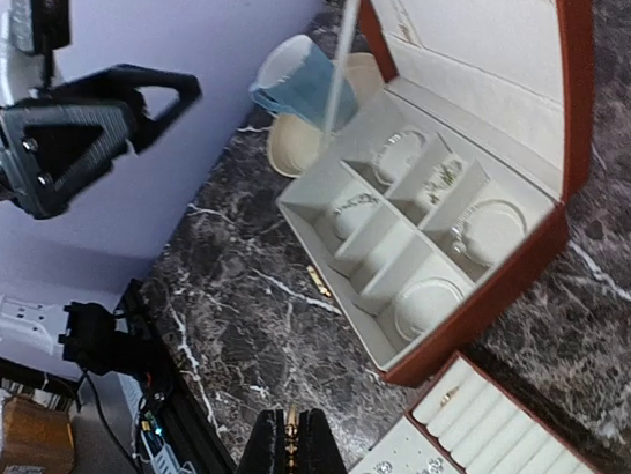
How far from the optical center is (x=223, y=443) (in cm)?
40.0

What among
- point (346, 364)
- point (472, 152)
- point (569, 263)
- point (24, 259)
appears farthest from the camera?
point (24, 259)

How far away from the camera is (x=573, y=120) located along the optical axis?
0.584 ft

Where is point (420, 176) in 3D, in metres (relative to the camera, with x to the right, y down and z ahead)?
(0.098, -0.056, 0.361)

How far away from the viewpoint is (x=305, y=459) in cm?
7.3

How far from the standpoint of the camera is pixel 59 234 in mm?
601

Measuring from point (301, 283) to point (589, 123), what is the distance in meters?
0.32

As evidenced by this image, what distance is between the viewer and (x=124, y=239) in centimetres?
68.0

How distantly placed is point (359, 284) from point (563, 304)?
184 millimetres

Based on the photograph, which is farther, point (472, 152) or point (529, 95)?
point (472, 152)

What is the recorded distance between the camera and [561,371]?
0.23 metres

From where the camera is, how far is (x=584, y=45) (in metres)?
0.15

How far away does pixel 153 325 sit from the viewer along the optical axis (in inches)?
23.49

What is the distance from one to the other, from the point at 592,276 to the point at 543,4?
0.19 meters

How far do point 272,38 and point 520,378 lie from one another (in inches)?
28.38

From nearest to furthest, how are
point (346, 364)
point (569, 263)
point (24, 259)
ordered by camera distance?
point (569, 263) < point (346, 364) < point (24, 259)

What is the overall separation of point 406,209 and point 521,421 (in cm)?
21.6

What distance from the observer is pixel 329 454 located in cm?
7.3

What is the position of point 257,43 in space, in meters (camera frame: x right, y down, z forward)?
(-0.110, -0.378, 0.705)

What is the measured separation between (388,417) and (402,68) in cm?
32.1

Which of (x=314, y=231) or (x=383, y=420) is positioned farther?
(x=314, y=231)

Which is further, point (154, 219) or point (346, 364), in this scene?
point (154, 219)

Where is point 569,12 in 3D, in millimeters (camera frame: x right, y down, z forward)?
(116, -98, 133)
